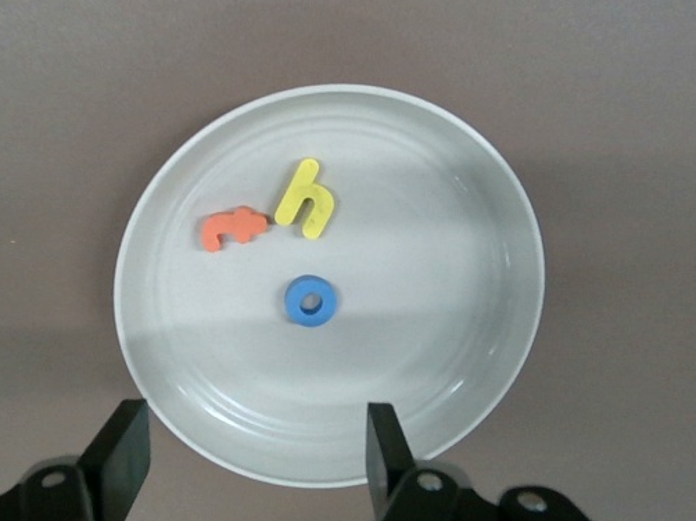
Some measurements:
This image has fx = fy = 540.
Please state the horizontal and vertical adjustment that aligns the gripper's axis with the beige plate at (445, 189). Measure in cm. 8.3 centimeters right, then 6.9 centimeters up
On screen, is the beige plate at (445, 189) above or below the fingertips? above
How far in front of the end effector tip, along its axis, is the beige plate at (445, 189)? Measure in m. about 0.099 meters
